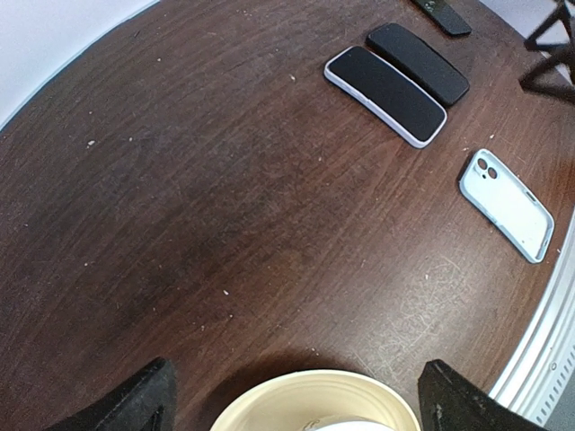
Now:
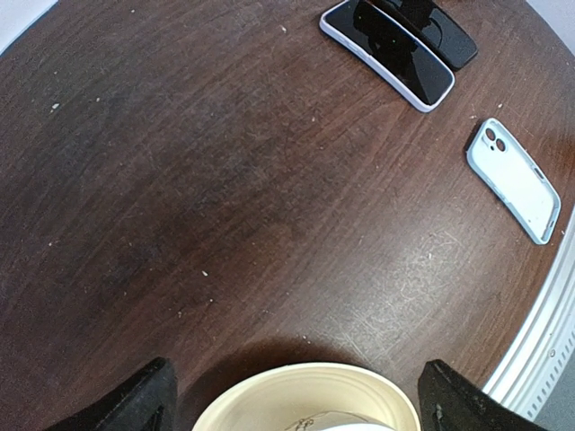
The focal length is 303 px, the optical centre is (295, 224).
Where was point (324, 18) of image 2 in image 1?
[328, 67]
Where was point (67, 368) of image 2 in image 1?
[95, 376]
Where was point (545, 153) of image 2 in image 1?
[538, 178]
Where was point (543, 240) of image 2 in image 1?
[537, 258]
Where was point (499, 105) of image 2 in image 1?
[491, 136]
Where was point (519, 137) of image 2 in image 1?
[511, 165]
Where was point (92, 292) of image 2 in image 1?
[124, 307]
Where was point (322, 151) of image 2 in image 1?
[328, 186]
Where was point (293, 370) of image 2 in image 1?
[300, 377]
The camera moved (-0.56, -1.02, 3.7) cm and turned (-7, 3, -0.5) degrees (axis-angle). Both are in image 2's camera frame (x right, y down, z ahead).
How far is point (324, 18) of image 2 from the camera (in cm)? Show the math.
Same point in image 1: (328, 67)
Lens distortion: too large to triangulate
Estimated depth ≈ 26.3 cm
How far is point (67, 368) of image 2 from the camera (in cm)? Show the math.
Same point in image 1: (95, 376)
Lens distortion: too large to triangulate
Estimated depth ≈ 19.9 cm
